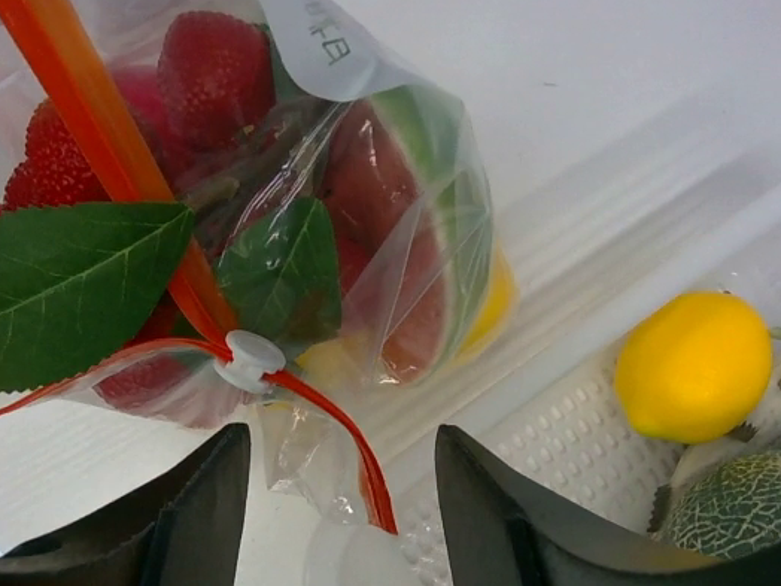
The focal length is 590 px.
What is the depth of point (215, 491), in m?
0.109
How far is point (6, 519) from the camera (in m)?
0.289
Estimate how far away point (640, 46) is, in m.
0.359
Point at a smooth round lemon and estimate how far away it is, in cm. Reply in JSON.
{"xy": [693, 367], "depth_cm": 27.8}
